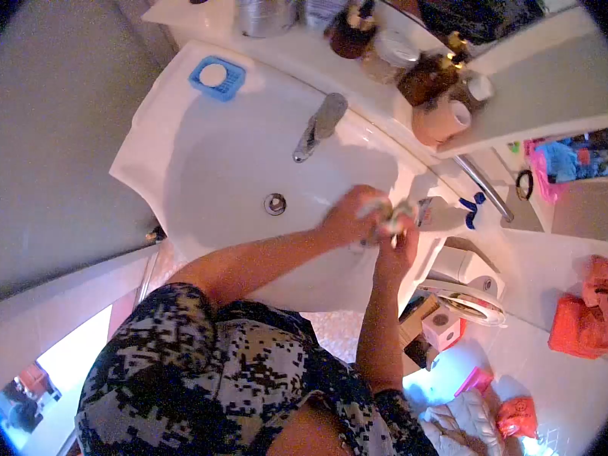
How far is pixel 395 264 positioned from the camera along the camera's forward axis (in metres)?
0.356

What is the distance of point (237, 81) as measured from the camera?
43.7 centimetres

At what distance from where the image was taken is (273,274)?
1.111 ft

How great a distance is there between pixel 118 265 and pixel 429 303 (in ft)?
4.737

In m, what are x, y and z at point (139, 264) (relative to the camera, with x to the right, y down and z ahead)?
(-0.934, 0.205, 1.078)

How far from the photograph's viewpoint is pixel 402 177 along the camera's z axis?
0.525 metres

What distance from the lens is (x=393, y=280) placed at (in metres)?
0.361

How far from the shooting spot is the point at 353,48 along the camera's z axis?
23.6 cm

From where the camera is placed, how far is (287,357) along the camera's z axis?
0.217 meters

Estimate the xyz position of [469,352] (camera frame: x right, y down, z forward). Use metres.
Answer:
(1.147, 0.856, 1.131)

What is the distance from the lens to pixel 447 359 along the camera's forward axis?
4.088 ft

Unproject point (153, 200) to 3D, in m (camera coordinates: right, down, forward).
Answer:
(-0.324, -0.060, 0.427)

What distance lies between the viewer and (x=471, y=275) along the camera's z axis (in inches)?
27.63
